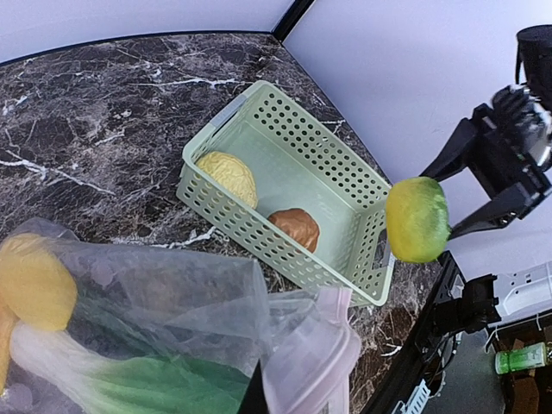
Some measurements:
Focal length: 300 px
How far into the scene is the point at (225,86), counting from the camera? Measure in millimeters. Answer in JSON.
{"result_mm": 484}
How far into the scene is the point at (255,104), counting from the camera? Measure in millimeters. Answer in JSON.
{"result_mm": 439}
How far into the scene is the point at (203,16), counting from the camera? Measure in millimeters. Answer in JSON.
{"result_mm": 525}
